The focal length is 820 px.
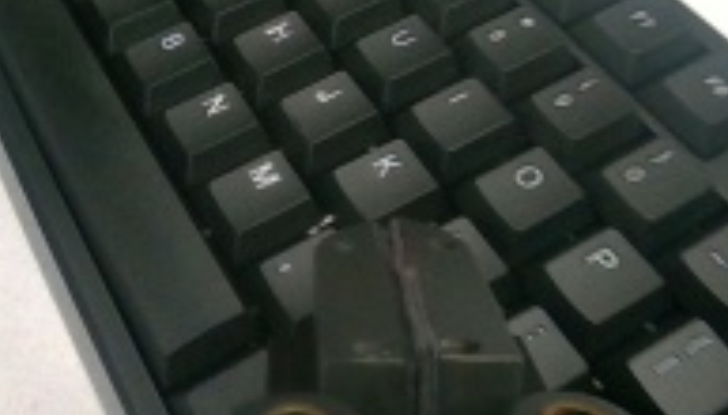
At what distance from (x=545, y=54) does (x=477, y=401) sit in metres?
0.093

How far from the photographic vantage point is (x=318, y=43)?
0.156 meters

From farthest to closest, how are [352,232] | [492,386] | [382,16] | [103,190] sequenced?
[382,16], [103,190], [352,232], [492,386]

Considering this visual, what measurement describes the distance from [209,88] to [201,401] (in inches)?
2.47

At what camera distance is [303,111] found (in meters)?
0.147

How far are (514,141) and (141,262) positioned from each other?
6.7cm

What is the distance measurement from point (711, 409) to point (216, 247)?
7.9cm

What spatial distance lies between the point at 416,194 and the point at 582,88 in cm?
3.7

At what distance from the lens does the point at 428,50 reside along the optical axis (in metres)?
0.154

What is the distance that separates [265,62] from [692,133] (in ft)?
0.252

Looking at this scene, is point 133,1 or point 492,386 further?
point 133,1

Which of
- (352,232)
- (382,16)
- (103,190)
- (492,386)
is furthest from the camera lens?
(382,16)

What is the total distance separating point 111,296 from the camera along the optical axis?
0.436 ft

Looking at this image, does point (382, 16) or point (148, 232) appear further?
point (382, 16)

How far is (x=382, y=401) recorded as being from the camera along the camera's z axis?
0.076m

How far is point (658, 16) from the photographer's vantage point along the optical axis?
0.518ft

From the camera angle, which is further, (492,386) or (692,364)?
(692,364)

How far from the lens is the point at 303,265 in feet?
0.426

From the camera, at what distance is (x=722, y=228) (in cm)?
13.4

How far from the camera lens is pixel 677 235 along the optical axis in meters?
0.134

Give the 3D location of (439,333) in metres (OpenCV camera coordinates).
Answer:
(0.007, 0.012, 0.078)

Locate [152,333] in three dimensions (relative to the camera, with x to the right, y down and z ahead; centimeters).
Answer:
(-3.3, 2.0, 12.6)

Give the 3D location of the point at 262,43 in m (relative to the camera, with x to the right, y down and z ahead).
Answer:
(-0.020, -0.031, 0.157)
